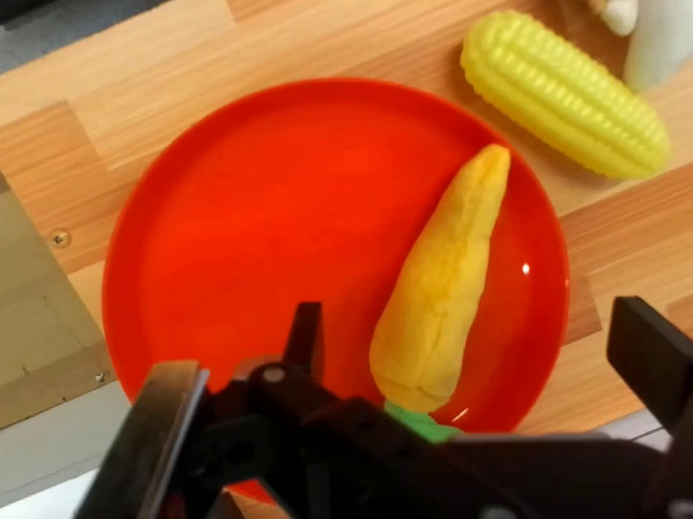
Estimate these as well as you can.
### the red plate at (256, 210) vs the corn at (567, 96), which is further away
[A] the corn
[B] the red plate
[B]

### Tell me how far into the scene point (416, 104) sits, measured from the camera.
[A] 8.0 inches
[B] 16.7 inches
[A]

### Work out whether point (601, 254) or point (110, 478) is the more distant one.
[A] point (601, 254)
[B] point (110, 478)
[A]

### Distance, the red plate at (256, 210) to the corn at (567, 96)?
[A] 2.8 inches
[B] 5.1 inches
[B]

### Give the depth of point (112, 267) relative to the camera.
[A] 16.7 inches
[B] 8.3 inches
[B]

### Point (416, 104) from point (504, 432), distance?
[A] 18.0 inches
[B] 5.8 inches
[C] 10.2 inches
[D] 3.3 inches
[B]

